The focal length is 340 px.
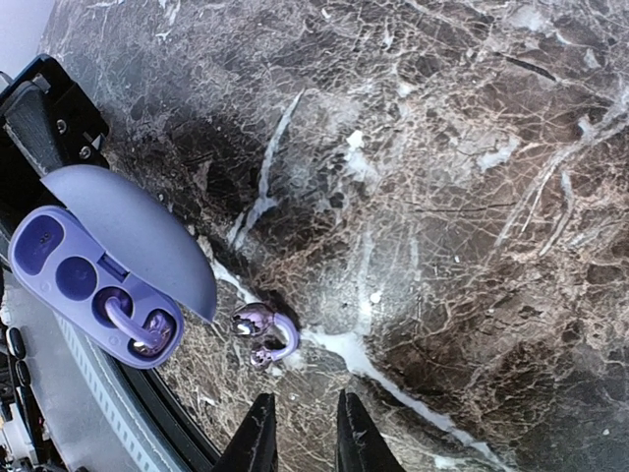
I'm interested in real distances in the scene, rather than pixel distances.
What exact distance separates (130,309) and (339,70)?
11.0 centimetres

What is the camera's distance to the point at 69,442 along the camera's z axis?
35.7 centimetres

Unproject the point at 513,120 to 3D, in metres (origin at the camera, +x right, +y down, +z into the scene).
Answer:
(0.063, -0.035, 0.085)

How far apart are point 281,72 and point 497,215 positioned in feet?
0.327

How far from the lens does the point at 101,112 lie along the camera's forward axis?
0.220 m

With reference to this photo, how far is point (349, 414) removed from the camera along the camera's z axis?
79mm

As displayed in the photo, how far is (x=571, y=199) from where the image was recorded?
0.077m

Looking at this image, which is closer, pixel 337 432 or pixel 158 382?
pixel 337 432

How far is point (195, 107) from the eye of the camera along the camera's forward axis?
0.157m

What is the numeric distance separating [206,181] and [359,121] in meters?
0.079

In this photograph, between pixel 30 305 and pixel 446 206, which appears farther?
pixel 30 305

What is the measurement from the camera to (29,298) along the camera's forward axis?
378mm

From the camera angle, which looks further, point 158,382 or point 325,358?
point 158,382

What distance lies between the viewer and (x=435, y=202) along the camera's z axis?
0.100 m

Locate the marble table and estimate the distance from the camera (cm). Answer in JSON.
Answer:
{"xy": [442, 197], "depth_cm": 9.9}

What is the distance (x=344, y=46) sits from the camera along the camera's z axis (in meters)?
0.113

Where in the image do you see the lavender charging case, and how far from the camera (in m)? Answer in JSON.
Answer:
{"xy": [69, 280], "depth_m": 0.084}

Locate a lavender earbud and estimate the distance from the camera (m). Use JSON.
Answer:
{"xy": [257, 315], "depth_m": 0.126}

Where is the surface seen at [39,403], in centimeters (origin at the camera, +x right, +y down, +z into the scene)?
(-49.9, 31.3, 44.2)

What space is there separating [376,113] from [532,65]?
5.6 centimetres
